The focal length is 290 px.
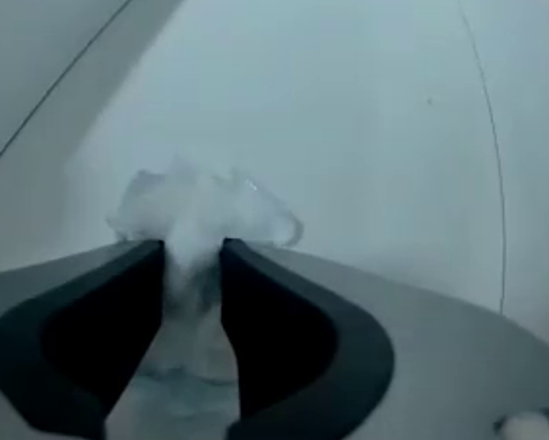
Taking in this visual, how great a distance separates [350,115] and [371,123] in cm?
1.3

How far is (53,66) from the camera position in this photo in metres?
0.126

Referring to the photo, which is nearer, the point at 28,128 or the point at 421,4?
the point at 28,128

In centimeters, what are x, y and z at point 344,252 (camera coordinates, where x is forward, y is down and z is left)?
(14.4, 1.6, -3.2)

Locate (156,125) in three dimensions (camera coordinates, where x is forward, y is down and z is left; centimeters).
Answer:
(14.4, -4.9, 6.4)

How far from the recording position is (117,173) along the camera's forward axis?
5.29 inches

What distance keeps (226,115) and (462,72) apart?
7.06 inches

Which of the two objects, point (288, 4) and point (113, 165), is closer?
point (113, 165)

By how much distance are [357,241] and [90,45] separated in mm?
204

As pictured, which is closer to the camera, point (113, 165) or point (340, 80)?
point (113, 165)

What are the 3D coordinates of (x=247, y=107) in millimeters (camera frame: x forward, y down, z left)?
(156, -62, 14)

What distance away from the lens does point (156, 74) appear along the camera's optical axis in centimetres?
15.2

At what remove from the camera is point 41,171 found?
12.5 cm

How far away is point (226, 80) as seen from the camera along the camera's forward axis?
0.520 ft

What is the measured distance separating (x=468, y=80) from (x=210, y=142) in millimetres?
191

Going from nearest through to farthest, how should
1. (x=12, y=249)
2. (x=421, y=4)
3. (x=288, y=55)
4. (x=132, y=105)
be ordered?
(x=12, y=249)
(x=132, y=105)
(x=288, y=55)
(x=421, y=4)

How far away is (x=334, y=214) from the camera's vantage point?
14.7 centimetres

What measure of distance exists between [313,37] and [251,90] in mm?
67

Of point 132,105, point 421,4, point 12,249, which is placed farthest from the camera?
point 421,4

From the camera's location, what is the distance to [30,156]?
0.411 ft

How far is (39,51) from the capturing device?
110mm

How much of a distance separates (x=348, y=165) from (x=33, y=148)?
0.570ft

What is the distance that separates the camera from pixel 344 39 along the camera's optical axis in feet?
0.595
